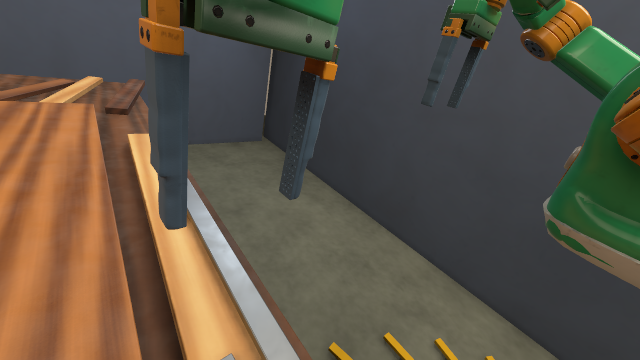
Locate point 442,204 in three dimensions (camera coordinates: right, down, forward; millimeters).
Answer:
(756, 151, 1630)

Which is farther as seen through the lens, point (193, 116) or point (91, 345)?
point (193, 116)

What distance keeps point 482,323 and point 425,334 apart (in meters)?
0.373

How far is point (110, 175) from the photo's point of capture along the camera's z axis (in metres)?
0.554

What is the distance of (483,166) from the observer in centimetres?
142.5

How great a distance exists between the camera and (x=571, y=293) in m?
1.216

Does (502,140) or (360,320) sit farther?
(502,140)

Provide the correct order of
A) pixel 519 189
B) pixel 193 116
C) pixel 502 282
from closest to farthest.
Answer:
pixel 519 189, pixel 502 282, pixel 193 116

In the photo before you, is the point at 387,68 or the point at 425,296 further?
the point at 387,68

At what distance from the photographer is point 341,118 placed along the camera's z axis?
2196 mm

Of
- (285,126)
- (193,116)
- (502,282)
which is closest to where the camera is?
(502,282)

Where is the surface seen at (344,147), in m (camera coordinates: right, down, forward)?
(0.206, -0.273, 2.216)

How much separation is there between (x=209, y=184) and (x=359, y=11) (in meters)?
1.703

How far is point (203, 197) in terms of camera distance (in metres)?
0.551

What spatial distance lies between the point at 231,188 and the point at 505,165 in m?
1.795

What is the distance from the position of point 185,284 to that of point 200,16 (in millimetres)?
321

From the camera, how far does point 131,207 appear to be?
479 mm

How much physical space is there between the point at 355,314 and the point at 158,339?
3.779 ft

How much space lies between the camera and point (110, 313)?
27.6 centimetres

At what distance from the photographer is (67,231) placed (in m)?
0.359

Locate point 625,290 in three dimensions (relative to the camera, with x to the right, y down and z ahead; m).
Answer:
(1.254, 0.454, 1.083)

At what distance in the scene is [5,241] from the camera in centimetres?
32.6

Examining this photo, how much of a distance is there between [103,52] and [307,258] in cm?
209.6
